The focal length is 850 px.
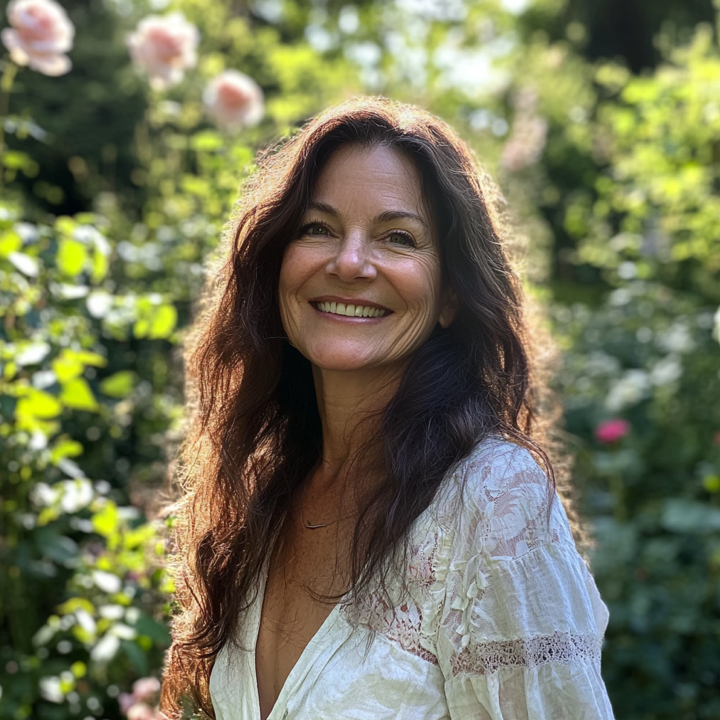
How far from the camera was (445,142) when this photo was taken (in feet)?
4.76

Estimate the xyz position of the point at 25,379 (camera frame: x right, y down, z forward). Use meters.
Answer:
(-0.89, 0.05, 2.29)

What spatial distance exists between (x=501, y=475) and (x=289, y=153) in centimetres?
71

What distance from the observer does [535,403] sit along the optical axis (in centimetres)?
182

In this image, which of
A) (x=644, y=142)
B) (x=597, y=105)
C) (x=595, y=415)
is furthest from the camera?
(x=597, y=105)

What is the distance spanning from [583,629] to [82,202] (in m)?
9.12

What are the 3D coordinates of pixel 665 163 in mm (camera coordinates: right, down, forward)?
(1533, -987, 4283)

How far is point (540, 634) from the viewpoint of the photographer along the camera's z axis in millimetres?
1131

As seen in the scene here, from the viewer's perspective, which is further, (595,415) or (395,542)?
(595,415)

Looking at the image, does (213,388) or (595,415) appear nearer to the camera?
(213,388)

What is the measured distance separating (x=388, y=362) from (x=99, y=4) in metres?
10.7

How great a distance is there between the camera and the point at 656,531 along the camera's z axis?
3440 millimetres

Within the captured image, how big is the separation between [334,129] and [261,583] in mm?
795

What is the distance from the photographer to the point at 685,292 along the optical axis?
4.63 m

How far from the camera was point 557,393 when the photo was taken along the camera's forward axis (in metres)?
3.98

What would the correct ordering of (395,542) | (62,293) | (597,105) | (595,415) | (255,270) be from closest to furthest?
1. (395,542)
2. (255,270)
3. (62,293)
4. (595,415)
5. (597,105)

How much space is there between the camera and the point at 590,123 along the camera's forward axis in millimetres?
9645

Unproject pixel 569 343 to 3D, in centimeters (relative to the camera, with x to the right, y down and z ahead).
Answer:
(110, -8, 447)

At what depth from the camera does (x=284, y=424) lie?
170 centimetres

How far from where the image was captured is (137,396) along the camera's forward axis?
3277 mm

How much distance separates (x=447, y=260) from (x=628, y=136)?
150 inches

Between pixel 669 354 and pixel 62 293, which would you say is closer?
pixel 62 293

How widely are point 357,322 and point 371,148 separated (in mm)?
293
